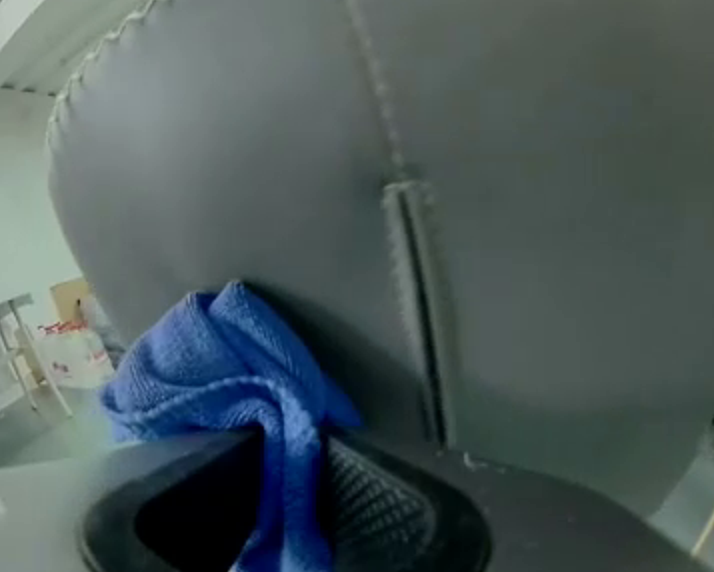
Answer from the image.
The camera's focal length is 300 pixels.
The image puts pixel [85, 361] at a depth of one hundred sixty-two centimetres.
The camera's distance to pixel [31, 259] comes out to one hundred seventy-one centimetres.
The range from the camera to pixel [357, 447] is nine centimetres.
Looking at pixel [57, 437] and pixel [37, 103], the camera sits closer to pixel [57, 437].
Pixel [37, 325] sits one hundred seventy-two centimetres from the camera.
The direct distance between pixel [57, 437] and pixel [31, 259] works out to one hundred eighty-three centimetres.
The depth of pixel [57, 35] is one hundred twelve centimetres.
